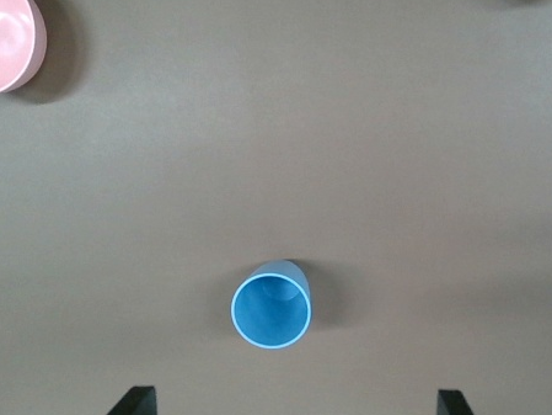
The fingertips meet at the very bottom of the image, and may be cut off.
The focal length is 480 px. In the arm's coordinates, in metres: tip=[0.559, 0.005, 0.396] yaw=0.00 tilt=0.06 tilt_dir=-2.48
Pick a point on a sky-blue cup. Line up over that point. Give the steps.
Sky-blue cup: at (271, 304)
Where the gripper would land: (337, 225)
Gap right in the picture: about -0.077 m
Gap up in the picture: about -0.089 m
Picture right, in the arm's axes = (cos(yaw), sin(yaw)) = (cos(0.00), sin(0.00)) = (1.000, 0.000)
Picture up, in the arm's axes = (-sin(yaw), cos(yaw)) = (0.000, 1.000)
Move = gap right * picture right + gap up * picture up = -0.077 * (1.000, 0.000) + (-0.089) * (0.000, 1.000) = (-0.077, -0.089) m
Goal = tip + move = (0.559, 0.005) + (-0.077, -0.089) = (0.482, -0.084) m
Distance to move = sqrt((-0.077)^2 + (-0.089)^2) = 0.118 m
Already lined up (within 0.02 m)? 0.118 >= 0.02, so no
